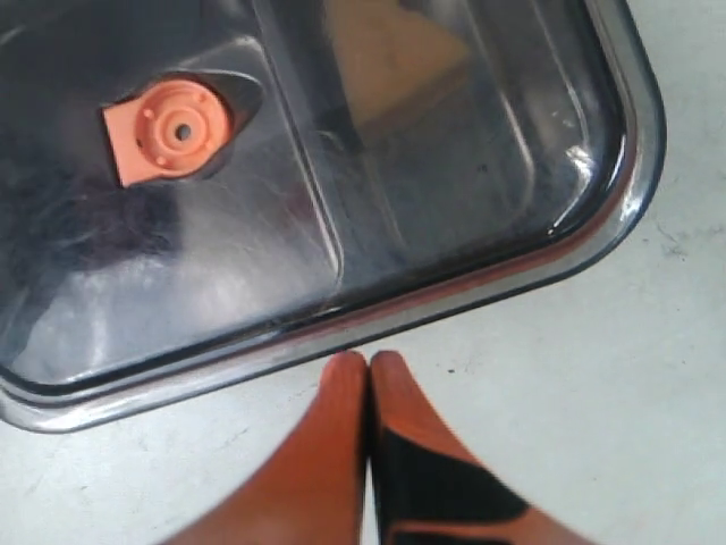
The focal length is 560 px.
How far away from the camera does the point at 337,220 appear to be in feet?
0.771

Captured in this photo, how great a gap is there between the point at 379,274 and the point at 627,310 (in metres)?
0.096

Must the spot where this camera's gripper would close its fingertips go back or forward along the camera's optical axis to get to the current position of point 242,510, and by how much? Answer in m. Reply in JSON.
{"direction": "back", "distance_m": 0.055}

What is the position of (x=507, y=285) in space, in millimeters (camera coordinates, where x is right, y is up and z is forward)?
(57, -15, 216)

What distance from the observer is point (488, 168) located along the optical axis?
0.226 meters

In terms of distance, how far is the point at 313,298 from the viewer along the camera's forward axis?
234 millimetres

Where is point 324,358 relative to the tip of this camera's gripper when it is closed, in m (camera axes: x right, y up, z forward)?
(-0.017, -0.014, 0.110)

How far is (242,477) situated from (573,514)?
0.430 ft

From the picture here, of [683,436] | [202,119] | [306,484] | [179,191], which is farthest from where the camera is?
[179,191]

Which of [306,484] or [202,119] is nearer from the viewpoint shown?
[306,484]

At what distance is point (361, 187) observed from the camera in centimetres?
23.4

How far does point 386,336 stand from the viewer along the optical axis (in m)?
0.225

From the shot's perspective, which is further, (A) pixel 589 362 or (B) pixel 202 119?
(A) pixel 589 362

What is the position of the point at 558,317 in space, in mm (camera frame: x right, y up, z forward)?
(77, -27, 218)

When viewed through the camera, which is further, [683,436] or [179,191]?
[179,191]

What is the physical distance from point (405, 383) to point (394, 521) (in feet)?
0.124

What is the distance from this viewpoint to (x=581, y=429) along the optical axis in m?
0.214

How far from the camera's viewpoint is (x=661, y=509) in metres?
0.207

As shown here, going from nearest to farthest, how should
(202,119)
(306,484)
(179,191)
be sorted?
(306,484)
(202,119)
(179,191)

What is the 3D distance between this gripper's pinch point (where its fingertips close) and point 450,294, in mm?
107

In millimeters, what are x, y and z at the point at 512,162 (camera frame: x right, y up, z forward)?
(61, 34, 225)

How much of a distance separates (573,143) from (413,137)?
2.45 inches

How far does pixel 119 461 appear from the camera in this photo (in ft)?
0.796

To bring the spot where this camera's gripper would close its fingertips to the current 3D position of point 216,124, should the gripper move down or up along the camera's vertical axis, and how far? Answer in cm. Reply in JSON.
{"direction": "up", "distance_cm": 7.1}

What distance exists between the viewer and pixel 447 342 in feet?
0.736

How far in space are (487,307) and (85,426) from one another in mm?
148
